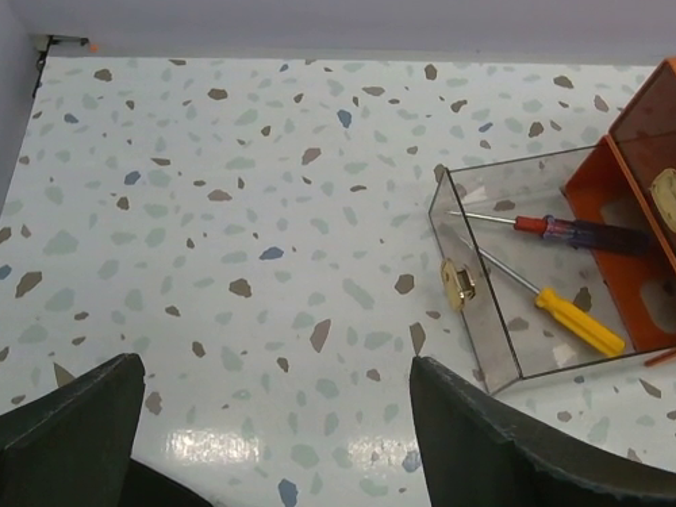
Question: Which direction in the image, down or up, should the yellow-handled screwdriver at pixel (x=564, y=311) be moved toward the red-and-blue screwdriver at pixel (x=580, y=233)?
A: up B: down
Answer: A

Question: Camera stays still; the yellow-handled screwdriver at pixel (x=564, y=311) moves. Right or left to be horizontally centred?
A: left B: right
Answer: A

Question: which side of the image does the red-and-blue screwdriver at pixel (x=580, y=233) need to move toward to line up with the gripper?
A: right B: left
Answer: B

